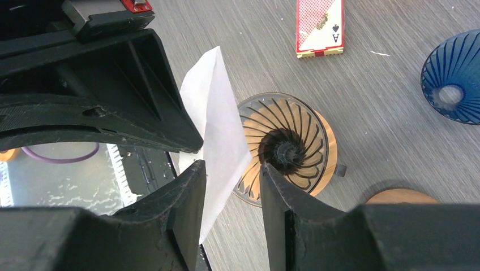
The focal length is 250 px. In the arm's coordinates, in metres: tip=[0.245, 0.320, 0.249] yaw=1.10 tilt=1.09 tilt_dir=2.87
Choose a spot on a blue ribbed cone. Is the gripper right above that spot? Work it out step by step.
Blue ribbed cone: pixel (450, 70)
Spot straight below the gripper: (289, 176)
Error right in the image: about 0.195 m
Error up in the image: about 0.117 m
Image right, in the arm's axes = (cos(yaw), sin(yaw)) = (cos(1.10), sin(1.10)) = (0.454, 0.891)
Image up, in the arm's axes = (-sin(yaw), cos(yaw)) = (-0.891, 0.454)
Move = error right * image right + error up * image up = 0.195 * (0.454, 0.891) + 0.117 * (-0.891, 0.454) = (-0.016, 0.227) m
Goal = tip + move = (0.245, 0.320) + (-0.016, 0.227) = (0.229, 0.547) m
Length of the move = sqrt((-0.016)^2 + 0.227^2) = 0.228 m
Lined up (within 0.02 m)? 0.228 >= 0.02, so no
